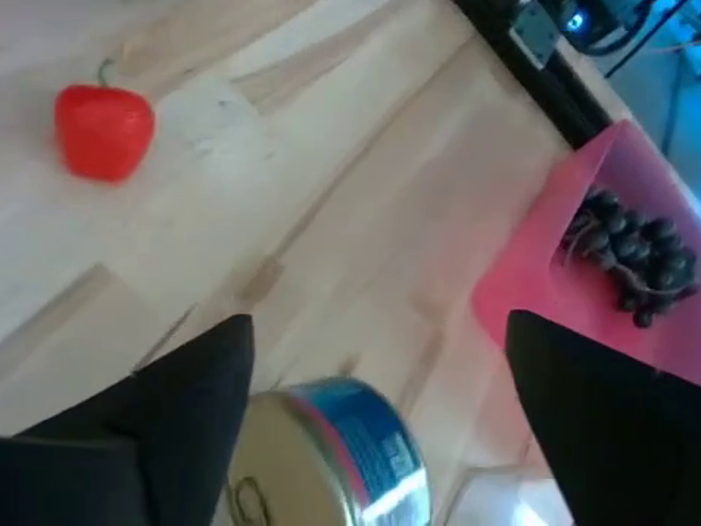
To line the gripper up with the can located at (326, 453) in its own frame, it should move 0.017 meters left and 0.058 meters down.
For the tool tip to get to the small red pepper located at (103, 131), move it 0.114 meters left, 0.034 meters up and 0.113 meters forward.
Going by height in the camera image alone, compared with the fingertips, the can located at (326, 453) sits lower.
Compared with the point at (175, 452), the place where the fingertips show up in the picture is higher.
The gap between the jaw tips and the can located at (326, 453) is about 0.066 meters.
